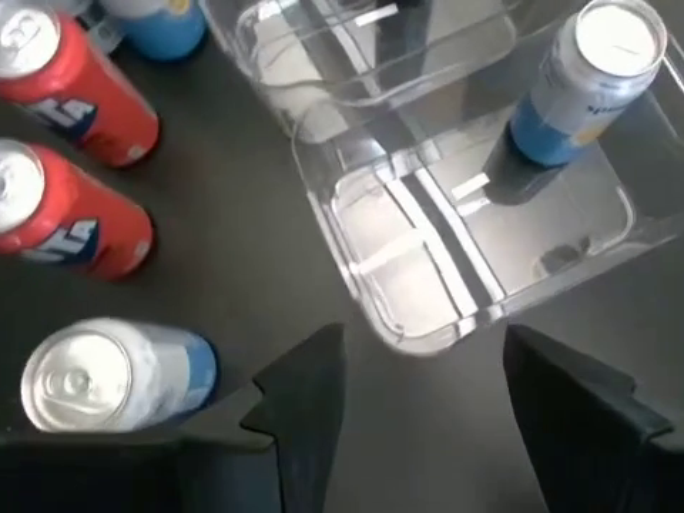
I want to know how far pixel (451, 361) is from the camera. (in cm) 35.1
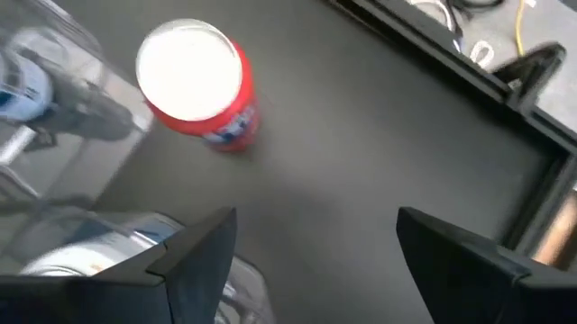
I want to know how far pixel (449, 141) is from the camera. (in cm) 29.7
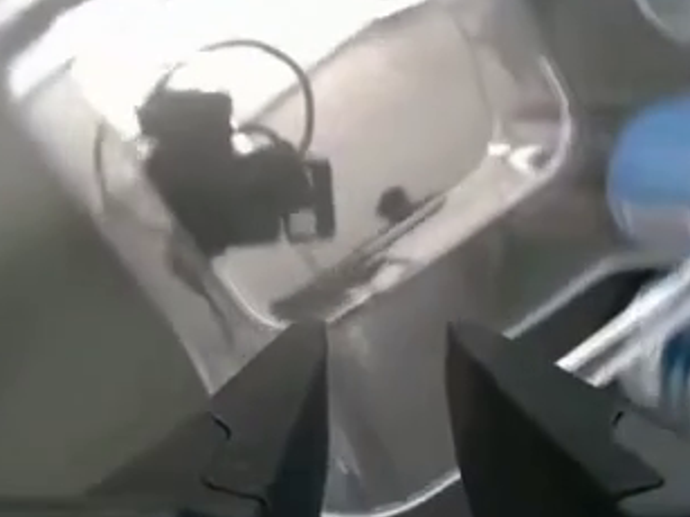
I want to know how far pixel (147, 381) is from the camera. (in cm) 25.9
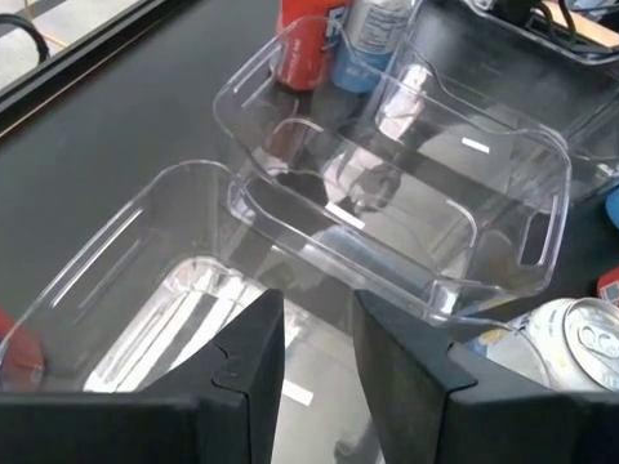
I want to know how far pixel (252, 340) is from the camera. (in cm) 7.3
